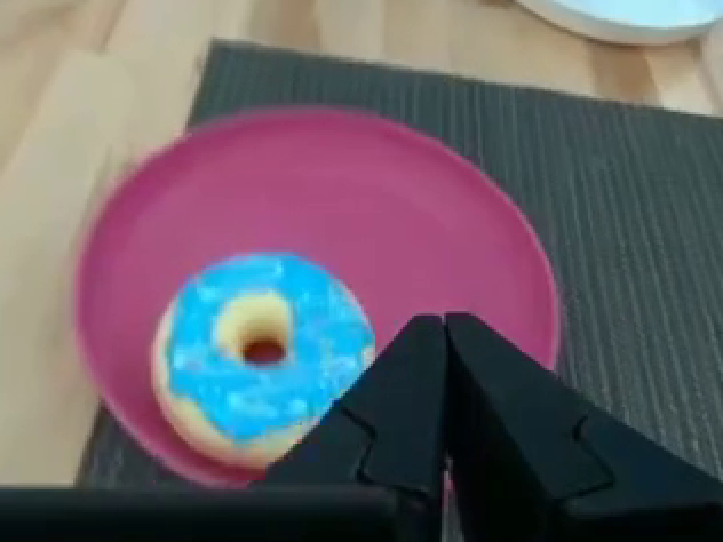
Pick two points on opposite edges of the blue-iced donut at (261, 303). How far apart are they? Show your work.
Real size ≈ 8.0 cm
Edge pixels: (178, 429), (328, 272)
Apparent size = √((328 − 178)² + (429 − 272)²) = 217 px
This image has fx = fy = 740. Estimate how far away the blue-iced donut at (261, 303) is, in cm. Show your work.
Distance = focal length × real size / apparent size = 740 × 8.0 / 217 = 27.3 cm
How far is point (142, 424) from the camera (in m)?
0.25
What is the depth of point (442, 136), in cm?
40.9
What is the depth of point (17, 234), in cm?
32.4
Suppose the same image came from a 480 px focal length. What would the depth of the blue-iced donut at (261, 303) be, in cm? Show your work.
Distance = focal length × real size / apparent size = 480 × 8.0 / 217 = 17.7 cm
